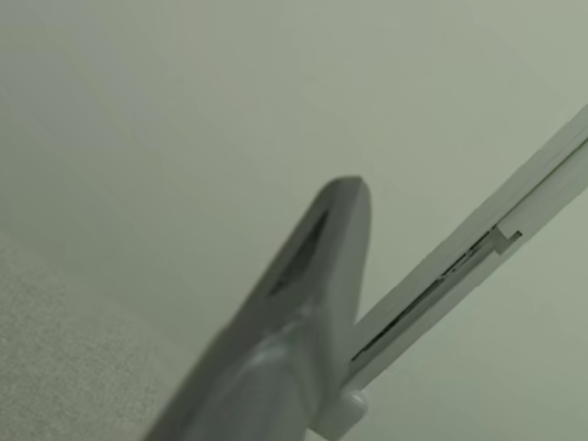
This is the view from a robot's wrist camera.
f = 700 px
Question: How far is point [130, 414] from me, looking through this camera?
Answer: 39.6 cm

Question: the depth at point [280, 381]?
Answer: 8.0 cm

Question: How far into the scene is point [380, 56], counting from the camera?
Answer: 67.6 cm

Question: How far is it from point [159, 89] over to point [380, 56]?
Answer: 20.4 cm

